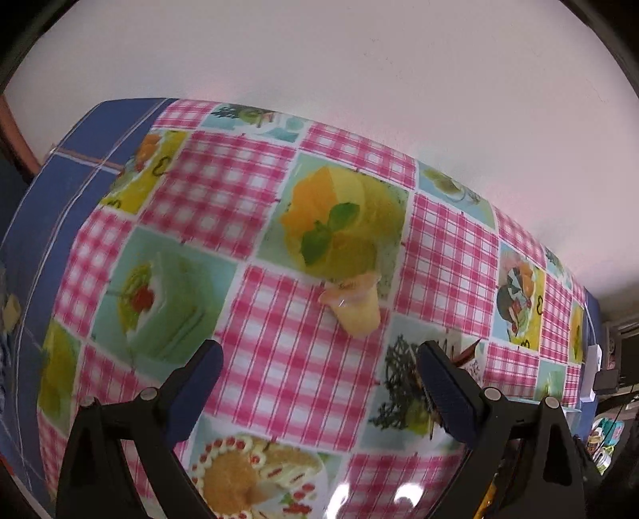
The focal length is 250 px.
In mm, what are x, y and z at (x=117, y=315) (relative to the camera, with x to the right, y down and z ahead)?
(-170, 35, 153)

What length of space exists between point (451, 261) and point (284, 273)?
0.16 metres

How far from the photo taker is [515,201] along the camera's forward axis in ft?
0.74

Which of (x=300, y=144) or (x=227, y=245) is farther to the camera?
(x=300, y=144)

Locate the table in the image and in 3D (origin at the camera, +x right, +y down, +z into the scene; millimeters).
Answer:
(256, 188), at (-57, -78, 208)

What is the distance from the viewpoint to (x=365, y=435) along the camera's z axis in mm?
161

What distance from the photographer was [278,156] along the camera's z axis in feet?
0.71

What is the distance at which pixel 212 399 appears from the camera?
0.15 metres

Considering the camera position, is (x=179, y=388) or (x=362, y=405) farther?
(x=362, y=405)

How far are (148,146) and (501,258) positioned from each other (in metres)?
0.44

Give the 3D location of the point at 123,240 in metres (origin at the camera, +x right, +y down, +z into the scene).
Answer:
(-0.182, -0.031, 0.173)

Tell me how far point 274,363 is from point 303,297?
0.06 metres

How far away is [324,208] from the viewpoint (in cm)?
21.1

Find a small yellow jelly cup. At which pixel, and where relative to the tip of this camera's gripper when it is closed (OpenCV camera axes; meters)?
(354,306), offset (0.022, -0.015, 0.022)

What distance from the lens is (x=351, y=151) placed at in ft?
0.75

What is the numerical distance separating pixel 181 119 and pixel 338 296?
0.908 ft

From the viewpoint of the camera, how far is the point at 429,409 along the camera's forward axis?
175 millimetres

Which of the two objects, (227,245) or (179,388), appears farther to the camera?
(227,245)

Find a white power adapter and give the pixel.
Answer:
[593,359]

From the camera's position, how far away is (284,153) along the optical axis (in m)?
0.22
